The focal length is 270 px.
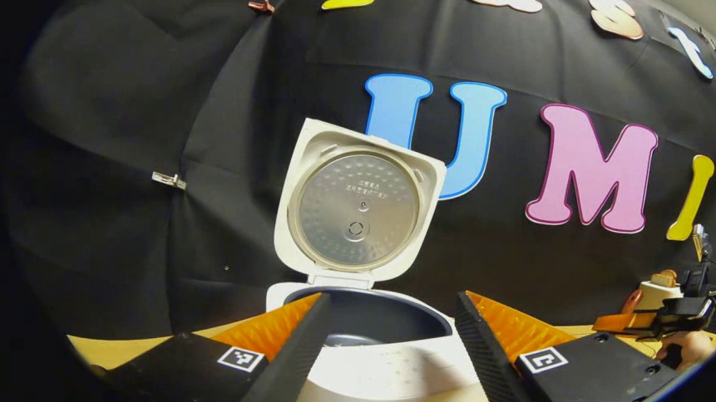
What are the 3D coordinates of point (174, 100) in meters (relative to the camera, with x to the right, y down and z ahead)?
(-0.512, -0.281, 0.544)

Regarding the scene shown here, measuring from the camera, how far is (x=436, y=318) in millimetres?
348

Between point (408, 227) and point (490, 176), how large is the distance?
0.785 ft

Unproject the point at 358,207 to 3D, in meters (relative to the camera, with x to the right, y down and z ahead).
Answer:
(0.001, 0.011, 0.412)

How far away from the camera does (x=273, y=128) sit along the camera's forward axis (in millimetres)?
716

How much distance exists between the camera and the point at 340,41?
653 millimetres

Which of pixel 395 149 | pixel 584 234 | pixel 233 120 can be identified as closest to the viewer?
pixel 395 149

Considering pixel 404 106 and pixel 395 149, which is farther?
pixel 404 106

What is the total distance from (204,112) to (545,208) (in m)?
0.943

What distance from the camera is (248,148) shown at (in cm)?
72.2

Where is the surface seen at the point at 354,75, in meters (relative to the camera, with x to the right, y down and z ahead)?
(-0.018, -0.373, 0.631)

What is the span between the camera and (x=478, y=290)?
1.858ft

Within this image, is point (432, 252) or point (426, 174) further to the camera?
point (432, 252)

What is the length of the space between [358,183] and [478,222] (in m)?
0.313

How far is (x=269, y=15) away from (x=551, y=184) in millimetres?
1120

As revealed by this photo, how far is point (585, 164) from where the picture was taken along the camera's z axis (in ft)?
1.402

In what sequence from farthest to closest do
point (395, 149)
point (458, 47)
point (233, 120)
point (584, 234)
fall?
point (233, 120) > point (458, 47) > point (584, 234) > point (395, 149)

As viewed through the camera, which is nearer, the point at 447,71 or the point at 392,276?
the point at 392,276

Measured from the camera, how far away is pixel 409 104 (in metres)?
0.573

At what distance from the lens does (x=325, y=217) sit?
1.308ft

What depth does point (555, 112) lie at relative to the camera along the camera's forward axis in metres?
0.445

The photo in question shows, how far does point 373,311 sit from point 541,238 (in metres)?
0.412

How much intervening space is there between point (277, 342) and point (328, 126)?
0.317m
